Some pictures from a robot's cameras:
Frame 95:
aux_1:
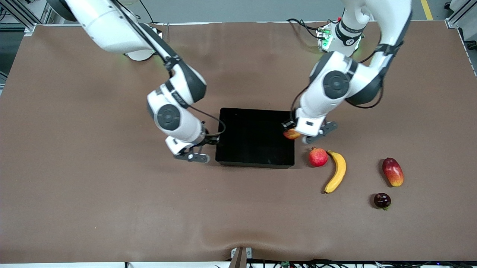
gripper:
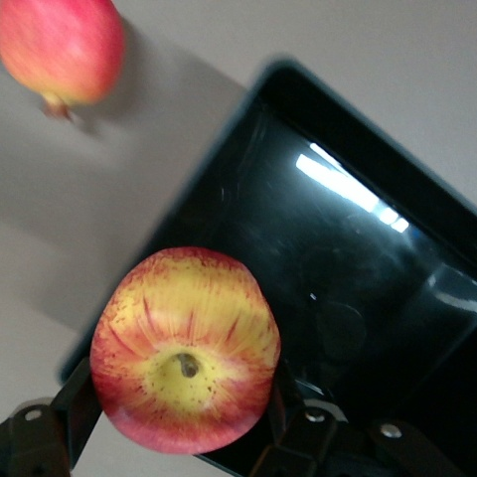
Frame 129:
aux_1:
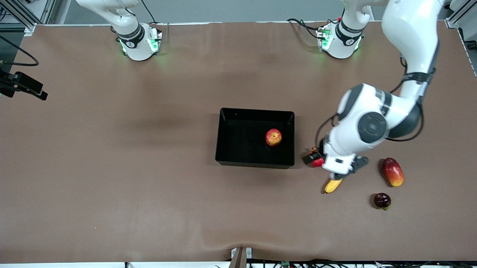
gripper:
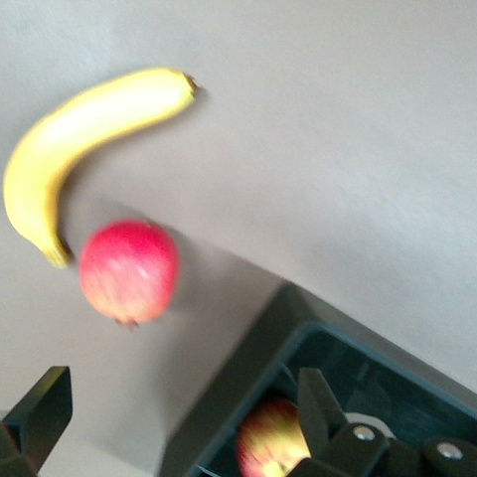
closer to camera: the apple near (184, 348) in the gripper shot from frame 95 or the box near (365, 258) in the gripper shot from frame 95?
Looks like the apple.

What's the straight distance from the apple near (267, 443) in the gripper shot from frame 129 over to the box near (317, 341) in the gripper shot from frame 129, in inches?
It's about 4 inches.

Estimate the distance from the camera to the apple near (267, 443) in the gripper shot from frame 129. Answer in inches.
Estimated at 13 inches.

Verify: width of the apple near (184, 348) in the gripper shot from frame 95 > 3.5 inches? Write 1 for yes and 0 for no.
0

